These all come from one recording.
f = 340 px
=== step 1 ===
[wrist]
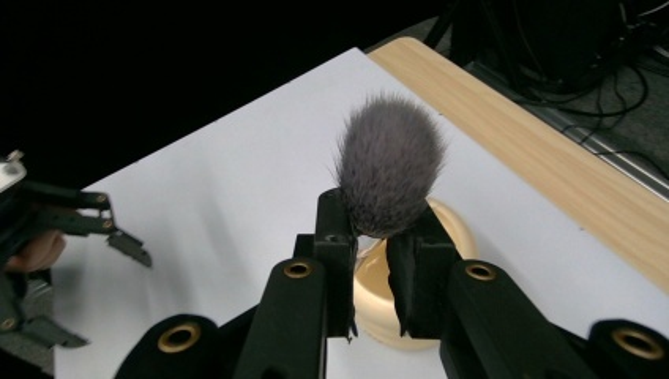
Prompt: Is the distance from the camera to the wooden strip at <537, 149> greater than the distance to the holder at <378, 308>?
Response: yep

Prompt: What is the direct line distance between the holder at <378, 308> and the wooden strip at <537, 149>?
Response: ~30.4 cm

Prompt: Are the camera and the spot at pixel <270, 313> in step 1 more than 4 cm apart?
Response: yep

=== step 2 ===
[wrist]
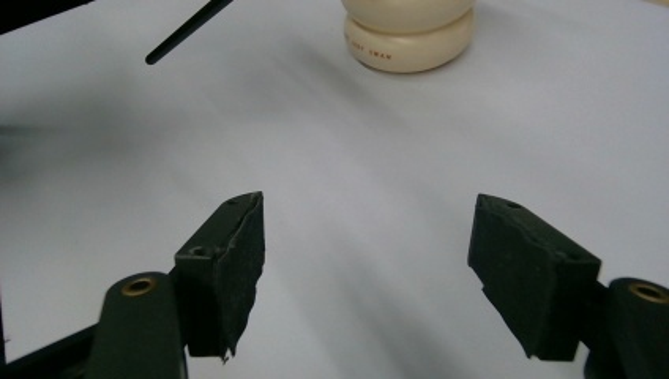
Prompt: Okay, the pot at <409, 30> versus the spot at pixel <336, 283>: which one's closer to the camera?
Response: the spot at pixel <336, 283>

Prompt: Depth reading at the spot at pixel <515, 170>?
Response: ~19.9 cm

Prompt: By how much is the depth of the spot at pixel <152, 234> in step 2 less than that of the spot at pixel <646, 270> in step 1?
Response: 9.8 cm

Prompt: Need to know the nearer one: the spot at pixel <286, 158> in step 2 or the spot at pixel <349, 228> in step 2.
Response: the spot at pixel <349, 228> in step 2

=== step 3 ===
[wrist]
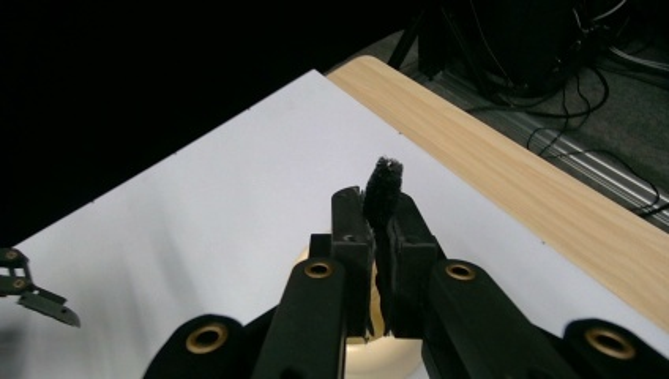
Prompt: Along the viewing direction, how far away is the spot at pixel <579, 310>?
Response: ~27.6 cm

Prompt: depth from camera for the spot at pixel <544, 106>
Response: ~128.5 cm

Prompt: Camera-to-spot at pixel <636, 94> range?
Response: ~123.5 cm

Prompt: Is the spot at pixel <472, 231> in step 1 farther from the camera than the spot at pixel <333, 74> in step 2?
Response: yep

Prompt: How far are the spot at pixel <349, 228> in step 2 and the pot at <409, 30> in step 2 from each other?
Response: ~14.2 cm

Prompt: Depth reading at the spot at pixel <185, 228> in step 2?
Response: ~20.9 cm

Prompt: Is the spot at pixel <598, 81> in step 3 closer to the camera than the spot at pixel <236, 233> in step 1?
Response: nope

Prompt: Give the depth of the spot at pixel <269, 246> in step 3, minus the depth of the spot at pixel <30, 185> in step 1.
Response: 10.6 cm

